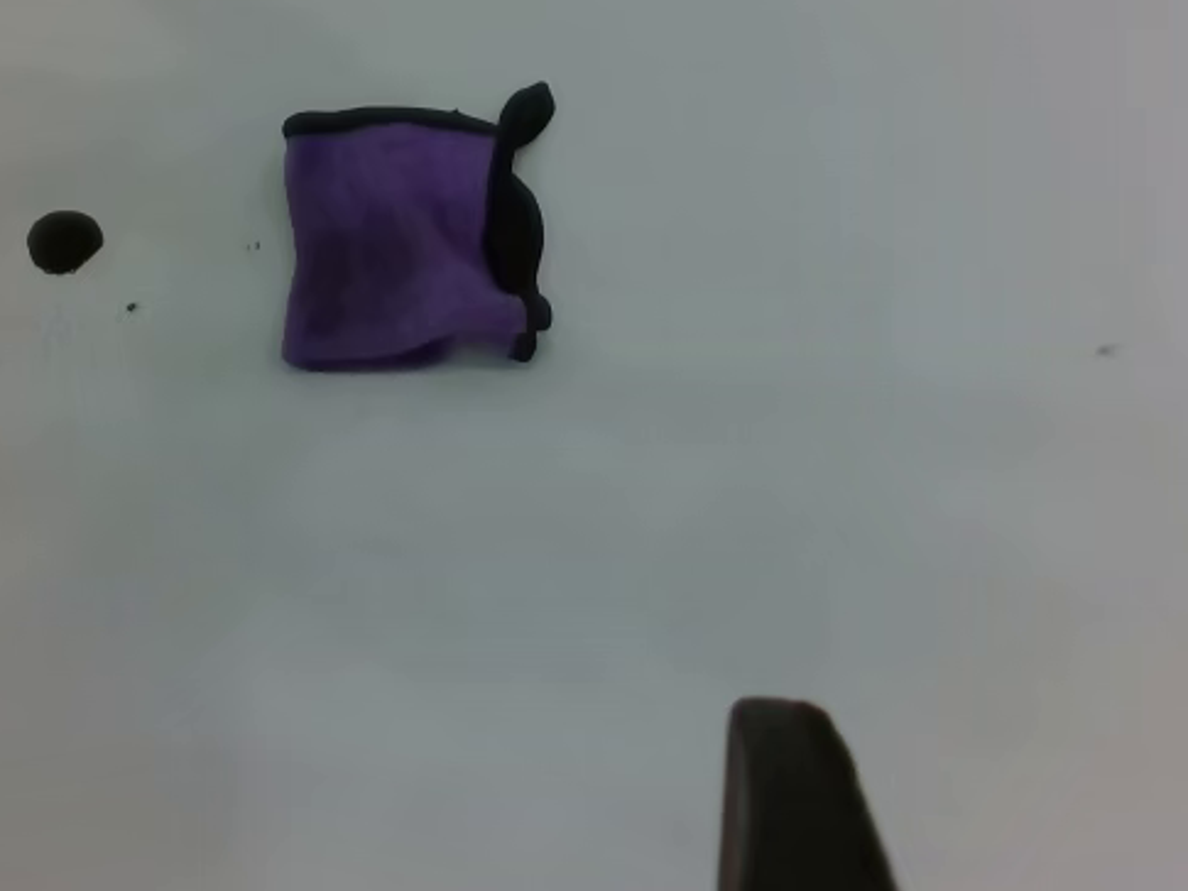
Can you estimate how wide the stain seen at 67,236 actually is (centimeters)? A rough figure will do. 3
